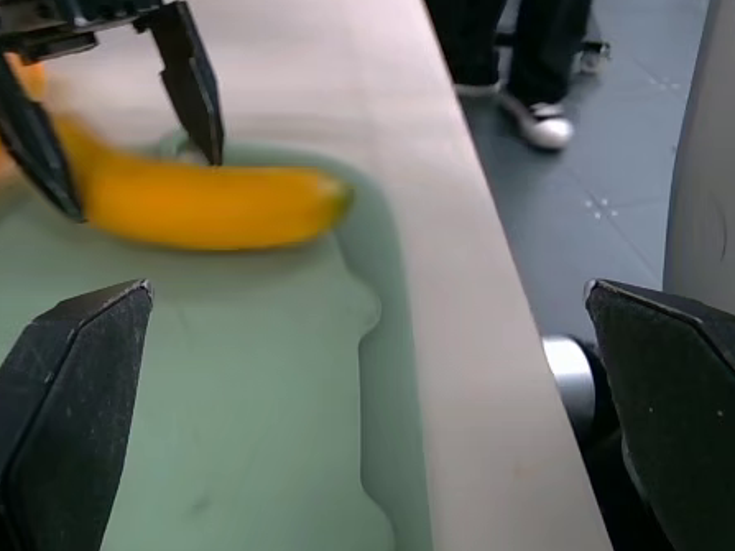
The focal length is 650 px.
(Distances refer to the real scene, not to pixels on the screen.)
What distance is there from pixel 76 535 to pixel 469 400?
0.184 m

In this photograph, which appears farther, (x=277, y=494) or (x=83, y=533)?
(x=277, y=494)

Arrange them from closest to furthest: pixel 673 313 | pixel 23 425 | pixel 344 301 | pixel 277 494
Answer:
1. pixel 23 425
2. pixel 673 313
3. pixel 277 494
4. pixel 344 301

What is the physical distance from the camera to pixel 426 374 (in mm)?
246

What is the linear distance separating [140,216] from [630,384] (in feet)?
0.708

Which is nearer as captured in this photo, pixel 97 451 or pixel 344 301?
pixel 97 451

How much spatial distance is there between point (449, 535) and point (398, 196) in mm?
167

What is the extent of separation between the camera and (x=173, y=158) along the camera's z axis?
318mm

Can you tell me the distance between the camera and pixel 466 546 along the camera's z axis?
0.200 metres

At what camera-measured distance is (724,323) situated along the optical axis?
78 millimetres

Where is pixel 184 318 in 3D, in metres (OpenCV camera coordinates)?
(-0.072, 0.017, 0.251)

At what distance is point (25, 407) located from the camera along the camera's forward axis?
0.062 metres

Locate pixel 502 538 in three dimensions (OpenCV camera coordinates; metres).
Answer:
(0.041, 0.081, 0.202)

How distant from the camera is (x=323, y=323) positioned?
0.833ft

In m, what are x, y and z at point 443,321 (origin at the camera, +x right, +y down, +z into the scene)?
(0.030, 0.018, 0.264)

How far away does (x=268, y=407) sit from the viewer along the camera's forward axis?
225 millimetres

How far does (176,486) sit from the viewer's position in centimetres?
20.3

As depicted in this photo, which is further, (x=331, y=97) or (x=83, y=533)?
(x=331, y=97)

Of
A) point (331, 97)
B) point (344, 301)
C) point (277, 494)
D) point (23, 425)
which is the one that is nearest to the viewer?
point (23, 425)

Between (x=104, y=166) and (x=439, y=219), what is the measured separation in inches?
5.99

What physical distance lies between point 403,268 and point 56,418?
0.731ft

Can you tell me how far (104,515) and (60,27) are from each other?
218 millimetres

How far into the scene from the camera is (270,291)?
0.863 feet
